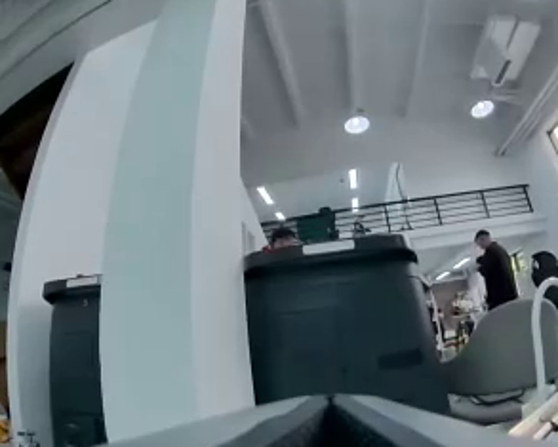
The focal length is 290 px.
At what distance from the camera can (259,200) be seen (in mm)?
6899

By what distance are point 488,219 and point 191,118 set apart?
705.4cm

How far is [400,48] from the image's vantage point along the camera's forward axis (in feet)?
15.98

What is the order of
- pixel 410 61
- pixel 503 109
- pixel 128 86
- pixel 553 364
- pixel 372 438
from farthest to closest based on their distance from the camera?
pixel 503 109
pixel 410 61
pixel 128 86
pixel 553 364
pixel 372 438

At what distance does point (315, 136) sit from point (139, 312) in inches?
266.46

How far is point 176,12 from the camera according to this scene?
823 mm

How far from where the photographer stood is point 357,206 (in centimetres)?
646.0

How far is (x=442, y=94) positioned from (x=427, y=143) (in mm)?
1214

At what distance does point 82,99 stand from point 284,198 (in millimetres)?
5582

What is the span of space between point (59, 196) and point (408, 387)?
60.16 inches

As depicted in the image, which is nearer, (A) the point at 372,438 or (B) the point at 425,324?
(A) the point at 372,438

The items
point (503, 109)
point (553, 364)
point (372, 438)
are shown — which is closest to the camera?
point (372, 438)

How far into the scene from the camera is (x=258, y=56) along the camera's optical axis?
17.529 feet

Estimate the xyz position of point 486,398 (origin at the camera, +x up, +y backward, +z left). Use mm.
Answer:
(-611, -731, -717)

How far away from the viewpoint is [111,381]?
1.453 ft

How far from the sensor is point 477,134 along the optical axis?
6122 mm

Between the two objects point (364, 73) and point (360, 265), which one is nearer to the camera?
point (360, 265)

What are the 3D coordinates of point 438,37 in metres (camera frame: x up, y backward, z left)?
(3.622, -4.469, -2.837)

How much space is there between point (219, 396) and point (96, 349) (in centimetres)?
55.8

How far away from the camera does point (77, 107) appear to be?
1340 millimetres

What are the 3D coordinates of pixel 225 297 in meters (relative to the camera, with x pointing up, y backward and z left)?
(-0.149, -0.572, 0.110)

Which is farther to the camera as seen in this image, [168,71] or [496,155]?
[496,155]

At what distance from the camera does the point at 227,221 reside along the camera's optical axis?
2.167 ft
